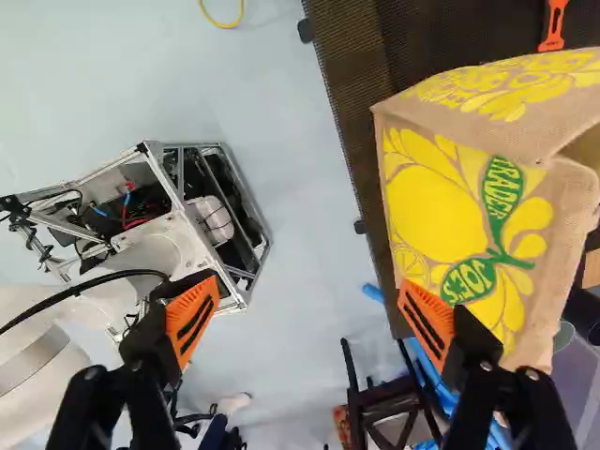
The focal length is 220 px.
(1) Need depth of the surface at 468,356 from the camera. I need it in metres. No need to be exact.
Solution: approximately 0.11m
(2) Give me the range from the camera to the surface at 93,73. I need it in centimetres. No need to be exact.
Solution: approximately 97cm
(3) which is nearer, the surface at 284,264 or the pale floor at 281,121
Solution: the pale floor at 281,121
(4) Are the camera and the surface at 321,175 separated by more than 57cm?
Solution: yes
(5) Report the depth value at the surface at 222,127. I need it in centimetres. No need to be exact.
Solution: approximately 104cm
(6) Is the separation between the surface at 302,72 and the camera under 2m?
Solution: yes
